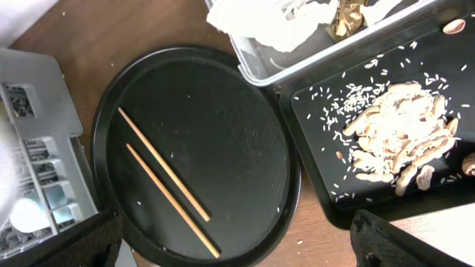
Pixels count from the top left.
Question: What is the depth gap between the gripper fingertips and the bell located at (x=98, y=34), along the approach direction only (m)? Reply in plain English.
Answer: I'd need a view that shows the bell, and this one doesn't.

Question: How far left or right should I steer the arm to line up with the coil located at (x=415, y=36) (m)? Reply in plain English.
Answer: I don't see the coil anywhere in the frame.

